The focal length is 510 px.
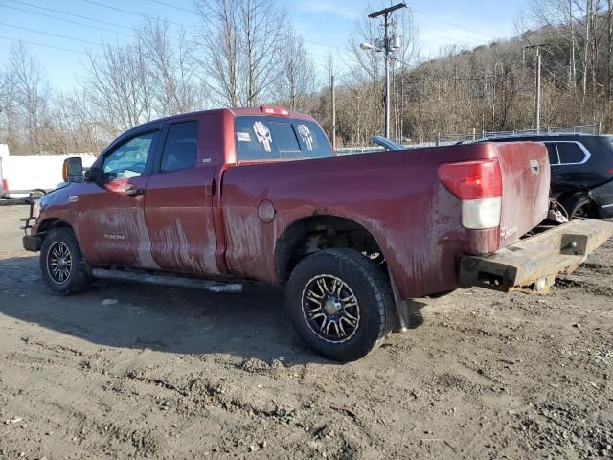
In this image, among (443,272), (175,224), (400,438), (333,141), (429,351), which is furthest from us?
(333,141)

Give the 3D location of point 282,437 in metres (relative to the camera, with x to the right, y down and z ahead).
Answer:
(-0.14, 1.18, 2.89)

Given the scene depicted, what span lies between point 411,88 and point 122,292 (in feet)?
135

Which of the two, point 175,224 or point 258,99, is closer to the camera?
point 175,224

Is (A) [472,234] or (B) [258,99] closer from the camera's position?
(A) [472,234]

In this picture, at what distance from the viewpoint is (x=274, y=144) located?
16.8ft

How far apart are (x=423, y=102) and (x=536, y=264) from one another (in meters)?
39.1

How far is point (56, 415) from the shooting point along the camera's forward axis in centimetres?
325

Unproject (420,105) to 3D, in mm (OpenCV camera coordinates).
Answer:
(8946, -9694, 39688)

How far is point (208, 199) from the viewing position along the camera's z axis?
455 centimetres

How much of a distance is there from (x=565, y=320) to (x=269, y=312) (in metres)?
2.80

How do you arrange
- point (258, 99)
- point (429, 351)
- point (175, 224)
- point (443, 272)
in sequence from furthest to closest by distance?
point (258, 99) → point (175, 224) → point (429, 351) → point (443, 272)

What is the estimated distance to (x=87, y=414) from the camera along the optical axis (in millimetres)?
3244

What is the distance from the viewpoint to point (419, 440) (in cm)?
281

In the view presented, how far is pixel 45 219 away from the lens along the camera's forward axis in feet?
21.6

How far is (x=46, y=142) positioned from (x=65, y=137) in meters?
2.65

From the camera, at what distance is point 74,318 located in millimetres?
5371

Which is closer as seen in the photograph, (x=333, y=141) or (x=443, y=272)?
(x=443, y=272)

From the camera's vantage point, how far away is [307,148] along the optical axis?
550cm

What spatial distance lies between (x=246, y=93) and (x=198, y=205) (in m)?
16.5

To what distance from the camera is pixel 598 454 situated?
2586mm

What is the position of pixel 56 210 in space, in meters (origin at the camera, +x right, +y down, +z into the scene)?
(-3.12, -0.25, 6.34)

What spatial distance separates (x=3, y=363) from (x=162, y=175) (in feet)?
6.99
